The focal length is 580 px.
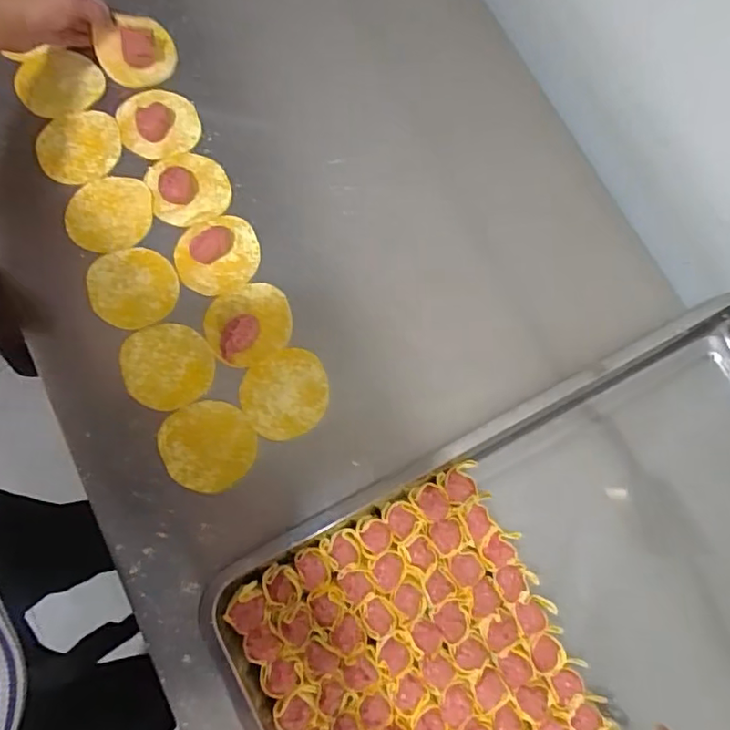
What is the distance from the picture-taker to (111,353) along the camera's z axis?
0.77 m

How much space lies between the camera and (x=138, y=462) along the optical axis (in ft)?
1.74

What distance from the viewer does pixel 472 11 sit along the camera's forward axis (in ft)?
2.29

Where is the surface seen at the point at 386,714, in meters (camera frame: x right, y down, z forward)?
(0.018, 0.280, 0.465)

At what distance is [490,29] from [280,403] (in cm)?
50.7

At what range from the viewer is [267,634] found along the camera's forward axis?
47.0cm

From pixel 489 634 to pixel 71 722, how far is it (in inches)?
15.27

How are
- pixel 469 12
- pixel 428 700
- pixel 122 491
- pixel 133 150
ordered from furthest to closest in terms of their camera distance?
pixel 469 12 → pixel 133 150 → pixel 122 491 → pixel 428 700

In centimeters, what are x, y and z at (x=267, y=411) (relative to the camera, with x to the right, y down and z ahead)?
(-9.3, 4.4, 54.9)

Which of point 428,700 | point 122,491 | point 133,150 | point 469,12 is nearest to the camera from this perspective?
point 428,700

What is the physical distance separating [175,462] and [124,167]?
0.32 meters

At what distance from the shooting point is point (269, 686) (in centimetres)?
46.3

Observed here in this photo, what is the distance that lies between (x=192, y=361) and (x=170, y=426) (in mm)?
66

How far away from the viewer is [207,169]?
60.9cm

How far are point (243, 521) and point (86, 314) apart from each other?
1.315ft

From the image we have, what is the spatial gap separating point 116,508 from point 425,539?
0.28 metres

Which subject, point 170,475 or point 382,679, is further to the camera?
point 170,475

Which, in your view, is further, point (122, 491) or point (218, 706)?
point (122, 491)

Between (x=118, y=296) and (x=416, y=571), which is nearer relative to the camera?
(x=416, y=571)

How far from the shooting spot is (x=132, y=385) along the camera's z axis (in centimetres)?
54.7

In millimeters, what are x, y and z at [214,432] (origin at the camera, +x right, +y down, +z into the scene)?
(-139, 62, 536)

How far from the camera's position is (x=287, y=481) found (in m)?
0.53

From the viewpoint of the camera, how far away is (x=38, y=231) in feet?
2.29
